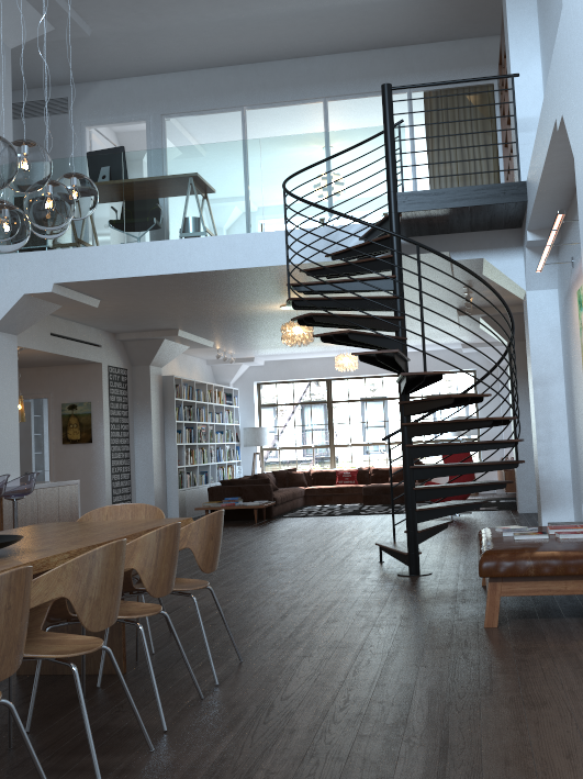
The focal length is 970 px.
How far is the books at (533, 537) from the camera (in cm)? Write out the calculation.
Endpoints: (513, 536), (548, 538)
Physical span ≈ 23.9 cm
Span in pixels = √((548 − 513)² + (538 − 536)²) = 35 px
Depth = focal length × physical span ÷ span in pixels = 970 × 23.9 ÷ 35 = 662.4 cm
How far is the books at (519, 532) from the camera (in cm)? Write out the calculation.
Endpoints: (501, 532), (536, 529)
Physical span ≈ 24.7 cm
Span in pixels = √((536 − 501)² + (532 − 529)²) = 35 px
Depth = focal length × physical span ÷ span in pixels = 970 × 24.7 ÷ 35 = 684.5 cm
